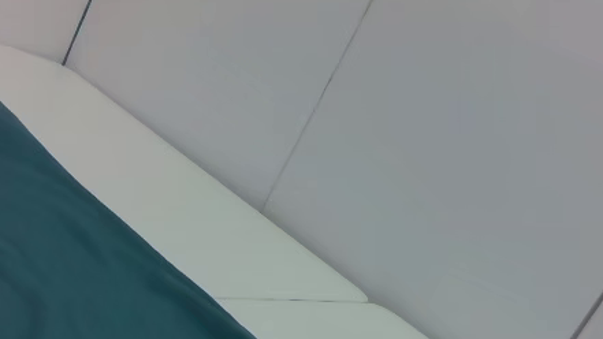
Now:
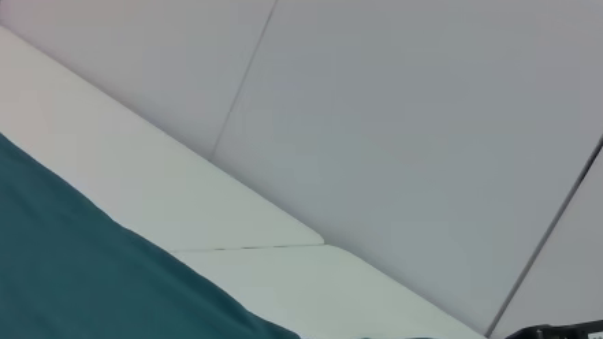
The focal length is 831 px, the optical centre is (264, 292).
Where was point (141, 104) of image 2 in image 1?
[198, 153]
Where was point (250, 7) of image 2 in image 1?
[312, 68]
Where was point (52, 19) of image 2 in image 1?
[120, 67]
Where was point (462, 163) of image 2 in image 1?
[511, 233]
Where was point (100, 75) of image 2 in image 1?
[161, 123]
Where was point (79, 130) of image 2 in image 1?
[139, 174]
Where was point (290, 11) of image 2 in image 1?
[350, 75]
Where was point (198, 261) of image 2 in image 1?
[246, 309]
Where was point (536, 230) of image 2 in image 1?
[581, 305]
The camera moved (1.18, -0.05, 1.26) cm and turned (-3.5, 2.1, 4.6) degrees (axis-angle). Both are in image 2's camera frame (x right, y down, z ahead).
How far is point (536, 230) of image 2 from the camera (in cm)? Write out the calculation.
Same point in image 1: (581, 305)
Lens distortion: small
With the camera's turn undone = (581, 305) rotated by (3.5, -2.1, -4.6) degrees = (545, 230)
Shift in x = 545 - 536 = 9 px, too small to triangulate
Depth by eye: about 78.7 cm
